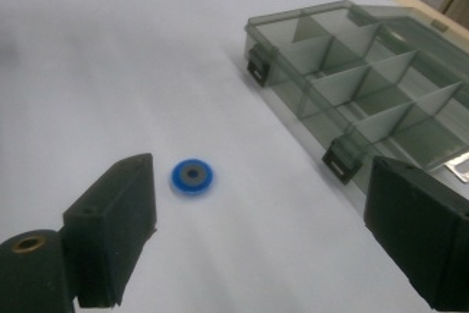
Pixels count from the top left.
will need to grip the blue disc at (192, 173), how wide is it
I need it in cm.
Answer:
3 centimeters.
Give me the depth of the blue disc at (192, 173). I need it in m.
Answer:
0.22 meters.
